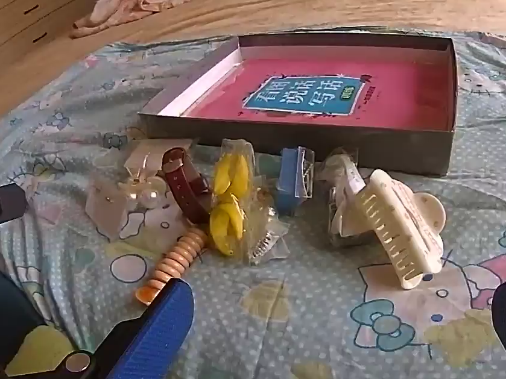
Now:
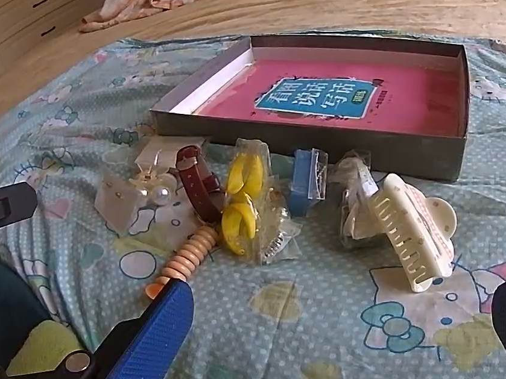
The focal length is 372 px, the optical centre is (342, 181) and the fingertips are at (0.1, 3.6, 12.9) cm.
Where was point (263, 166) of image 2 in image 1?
[249, 165]
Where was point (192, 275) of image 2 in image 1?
[182, 277]
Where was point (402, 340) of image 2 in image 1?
[392, 338]
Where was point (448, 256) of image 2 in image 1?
[437, 252]
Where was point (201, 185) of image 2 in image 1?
[187, 186]
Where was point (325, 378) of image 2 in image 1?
[316, 378]
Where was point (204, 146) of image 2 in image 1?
[192, 148]
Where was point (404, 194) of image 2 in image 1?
[391, 190]
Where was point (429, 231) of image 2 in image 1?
[417, 227]
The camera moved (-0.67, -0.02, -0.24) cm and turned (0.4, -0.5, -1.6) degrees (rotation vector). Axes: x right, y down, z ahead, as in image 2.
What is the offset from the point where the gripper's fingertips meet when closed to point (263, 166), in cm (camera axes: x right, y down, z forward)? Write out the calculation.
Match in image 1: (249, 165)
Lens distortion: too large to triangulate
Estimated depth ≈ 24.5 cm
Right of the camera = (x − centre x) × depth ÷ focal length = (263 − 342) × 24.5 ÷ 372 = -5.2 cm
Down from the camera = (y − centre y) × depth ÷ focal length = (166 − 181) × 24.5 ÷ 372 = -1.0 cm
From the fingertips = (right, down, depth) − fingertips = (-5.2, -1.0, 24.5) − (0.1, 3.6, 12.9) = (-5.3, -4.6, 11.6) cm
Between the fingers? no
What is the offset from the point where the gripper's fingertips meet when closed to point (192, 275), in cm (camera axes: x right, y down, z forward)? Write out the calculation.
Match in image 1: (182, 277)
Lens distortion: too large to triangulate
Estimated depth ≈ 24.7 cm
Right of the camera ≈ -10.8 cm
Down from the camera ≈ 6.7 cm
From the fingertips = (right, down, depth) − fingertips = (-10.8, 6.7, 24.7) − (0.1, 3.6, 12.9) = (-10.9, 3.1, 11.8) cm
Between the fingers? no
